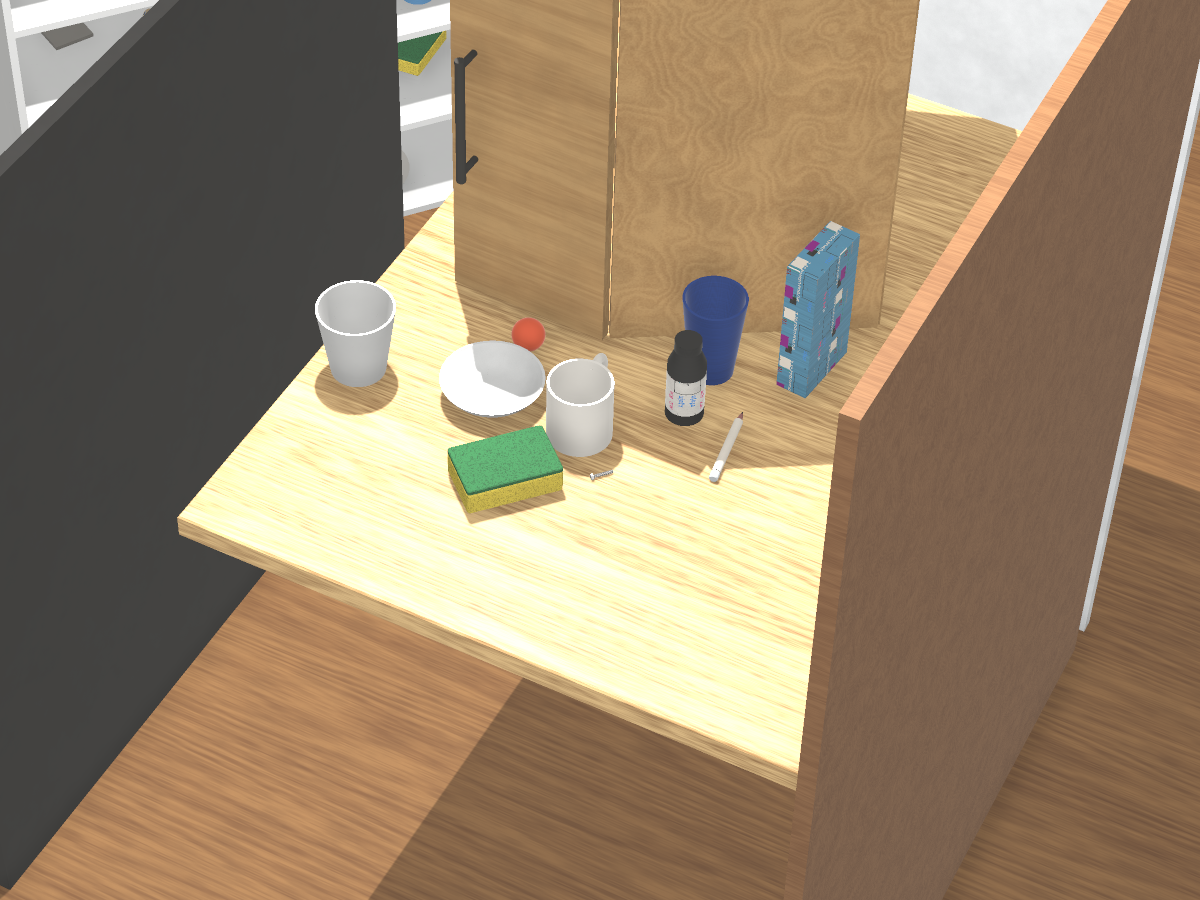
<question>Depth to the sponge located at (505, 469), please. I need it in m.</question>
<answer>3.13 m</answer>
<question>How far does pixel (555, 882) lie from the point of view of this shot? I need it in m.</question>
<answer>3.87 m</answer>
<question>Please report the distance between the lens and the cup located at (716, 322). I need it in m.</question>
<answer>3.19 m</answer>
